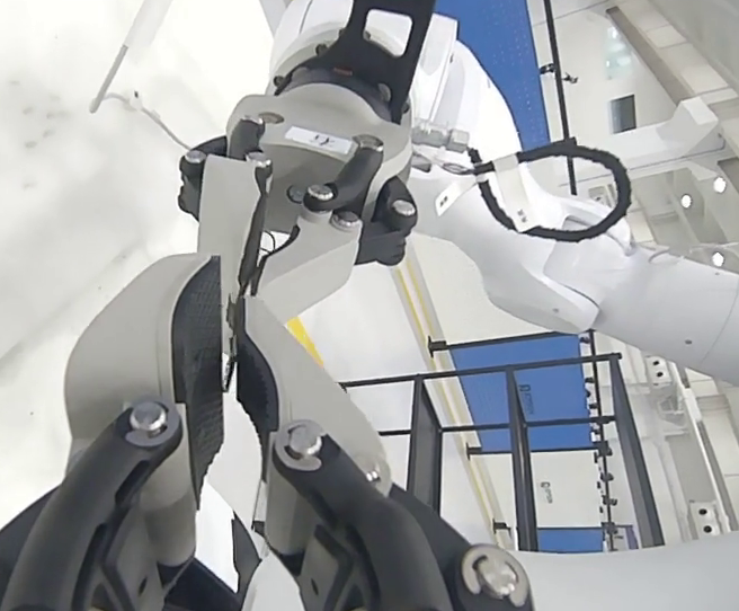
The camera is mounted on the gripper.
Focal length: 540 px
Q: Along the viewing direction, how far away is pixel (x=23, y=220)? Give it in centimetres. Digits only.
A: 23.8
Q: depth check: pixel (x=673, y=67) vs pixel (x=502, y=23), which is farther
A: pixel (x=673, y=67)
Q: depth from camera for pixel (x=705, y=602)
Give it in centimetres. Digits only.
A: 38.2
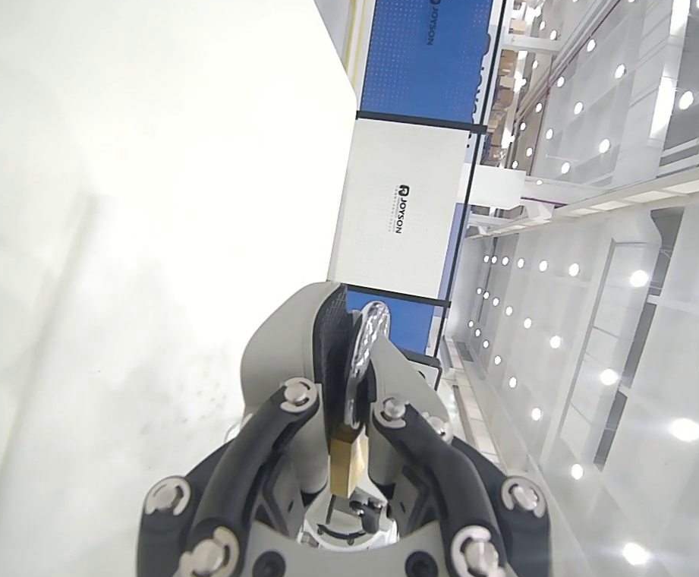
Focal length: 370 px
Q: Along the viewing direction, how far away is pixel (x=117, y=326)? Give it in centimetres. Digits only.
A: 20.5
Q: depth check: pixel (x=587, y=376) vs pixel (x=556, y=11), which is farther
A: pixel (x=556, y=11)
Q: depth from camera for pixel (x=517, y=121)
Give it in centimetres. Digits only.
A: 644.4
